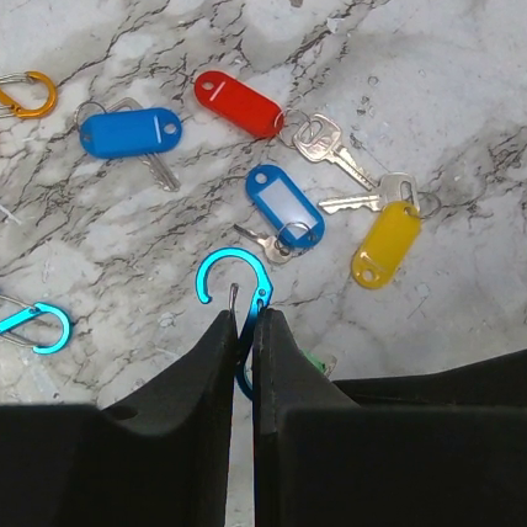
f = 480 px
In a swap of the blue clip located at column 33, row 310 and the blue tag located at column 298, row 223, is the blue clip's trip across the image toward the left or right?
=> right
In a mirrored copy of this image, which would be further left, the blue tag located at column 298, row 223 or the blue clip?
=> the blue tag
